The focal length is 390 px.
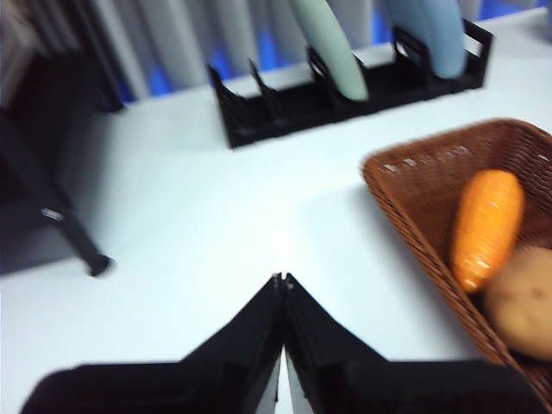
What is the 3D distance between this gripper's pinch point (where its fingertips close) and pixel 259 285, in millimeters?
271

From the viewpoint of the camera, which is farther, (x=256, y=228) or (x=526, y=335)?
(x=256, y=228)

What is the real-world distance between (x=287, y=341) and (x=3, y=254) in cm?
50.1

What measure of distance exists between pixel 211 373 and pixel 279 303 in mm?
54

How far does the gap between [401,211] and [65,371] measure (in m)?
0.328

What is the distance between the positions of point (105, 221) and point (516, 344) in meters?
0.455

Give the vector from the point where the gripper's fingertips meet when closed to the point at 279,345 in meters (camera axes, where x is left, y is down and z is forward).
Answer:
(0.001, 0.014, -0.017)

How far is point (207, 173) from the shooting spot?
548mm

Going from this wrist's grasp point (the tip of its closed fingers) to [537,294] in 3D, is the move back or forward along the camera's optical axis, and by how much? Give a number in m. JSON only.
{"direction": "forward", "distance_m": 0.135}

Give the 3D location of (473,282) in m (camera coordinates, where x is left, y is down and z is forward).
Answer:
(-0.153, 0.060, 0.314)

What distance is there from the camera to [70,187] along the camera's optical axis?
1.325ft

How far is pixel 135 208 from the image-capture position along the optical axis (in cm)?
51.1

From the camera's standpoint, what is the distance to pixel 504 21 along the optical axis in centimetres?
80.4

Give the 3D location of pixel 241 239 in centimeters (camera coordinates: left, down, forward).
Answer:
(4.8, 3.6, 44.8)

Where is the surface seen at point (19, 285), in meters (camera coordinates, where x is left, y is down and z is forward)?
(0.291, 0.087, 0.435)

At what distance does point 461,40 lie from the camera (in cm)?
52.4

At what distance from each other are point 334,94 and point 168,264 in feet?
1.114

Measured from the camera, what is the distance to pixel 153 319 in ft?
1.253

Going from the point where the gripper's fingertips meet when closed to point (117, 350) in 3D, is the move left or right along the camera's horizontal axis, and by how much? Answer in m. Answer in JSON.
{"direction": "left", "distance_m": 0.152}

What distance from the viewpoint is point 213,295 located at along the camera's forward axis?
0.395m

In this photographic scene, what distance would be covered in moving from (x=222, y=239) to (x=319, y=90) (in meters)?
0.326

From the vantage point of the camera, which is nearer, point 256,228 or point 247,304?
point 247,304

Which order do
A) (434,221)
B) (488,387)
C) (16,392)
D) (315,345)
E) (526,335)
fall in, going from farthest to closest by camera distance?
(434,221) > (16,392) > (526,335) > (315,345) > (488,387)

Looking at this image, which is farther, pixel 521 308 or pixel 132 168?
pixel 132 168

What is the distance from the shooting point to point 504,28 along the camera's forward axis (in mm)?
776

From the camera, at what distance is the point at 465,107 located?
0.591 m

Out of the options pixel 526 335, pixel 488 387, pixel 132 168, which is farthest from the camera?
pixel 132 168
